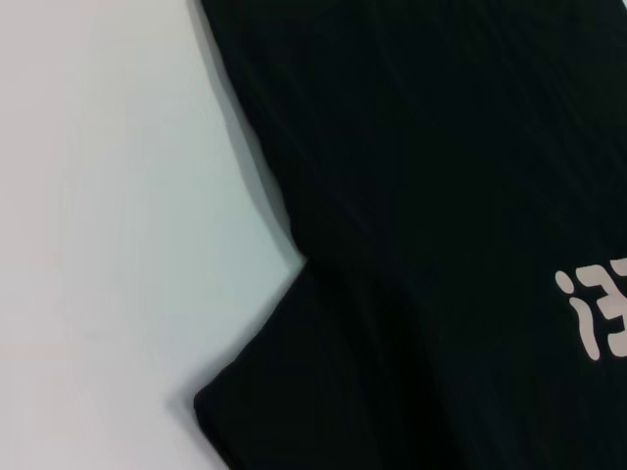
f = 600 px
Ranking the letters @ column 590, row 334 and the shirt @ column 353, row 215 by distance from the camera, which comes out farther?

letters

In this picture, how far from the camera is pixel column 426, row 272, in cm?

27.3

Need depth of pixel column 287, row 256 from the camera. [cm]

24.0

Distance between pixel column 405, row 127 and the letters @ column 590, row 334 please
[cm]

14.9

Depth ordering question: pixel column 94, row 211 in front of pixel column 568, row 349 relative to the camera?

yes

